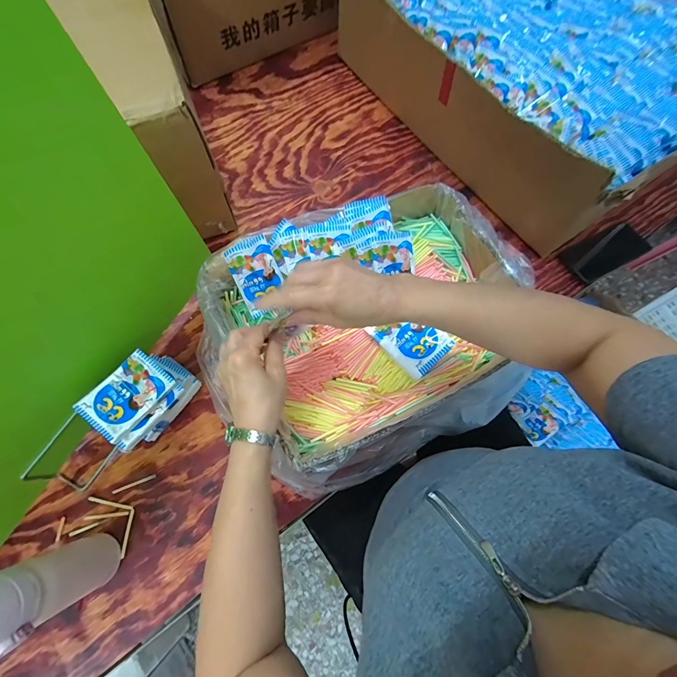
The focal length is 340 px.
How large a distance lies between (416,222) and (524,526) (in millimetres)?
460

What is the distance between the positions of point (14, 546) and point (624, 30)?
4.609 feet

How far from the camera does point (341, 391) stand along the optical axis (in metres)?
0.486

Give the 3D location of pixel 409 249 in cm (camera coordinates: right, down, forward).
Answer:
(10.3, -12.9, 49.9)

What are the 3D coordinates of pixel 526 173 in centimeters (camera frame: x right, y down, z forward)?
(30.6, -26.8, 55.8)

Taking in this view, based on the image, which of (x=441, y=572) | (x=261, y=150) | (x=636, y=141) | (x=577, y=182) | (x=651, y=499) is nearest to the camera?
(x=651, y=499)

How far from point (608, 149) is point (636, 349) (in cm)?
47.6

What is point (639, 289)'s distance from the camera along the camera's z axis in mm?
1383

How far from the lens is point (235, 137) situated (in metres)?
0.761

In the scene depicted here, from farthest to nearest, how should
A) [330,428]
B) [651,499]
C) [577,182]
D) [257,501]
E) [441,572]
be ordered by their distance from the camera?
[577,182], [330,428], [257,501], [441,572], [651,499]

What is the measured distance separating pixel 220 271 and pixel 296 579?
3.223 ft

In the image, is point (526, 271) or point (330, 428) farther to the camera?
point (526, 271)

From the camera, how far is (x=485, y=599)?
8.88 inches

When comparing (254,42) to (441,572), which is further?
(254,42)

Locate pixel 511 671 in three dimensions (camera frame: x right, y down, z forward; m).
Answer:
(0.086, 0.165, 0.170)

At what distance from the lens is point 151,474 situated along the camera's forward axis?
52.8 centimetres

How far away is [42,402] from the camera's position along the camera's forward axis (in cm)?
72.7

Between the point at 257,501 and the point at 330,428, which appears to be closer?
the point at 257,501

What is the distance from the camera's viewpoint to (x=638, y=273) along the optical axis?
1436 millimetres

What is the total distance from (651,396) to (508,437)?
432 mm

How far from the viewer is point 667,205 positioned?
2.394 feet

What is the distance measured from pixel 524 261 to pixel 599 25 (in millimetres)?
540

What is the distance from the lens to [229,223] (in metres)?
0.641
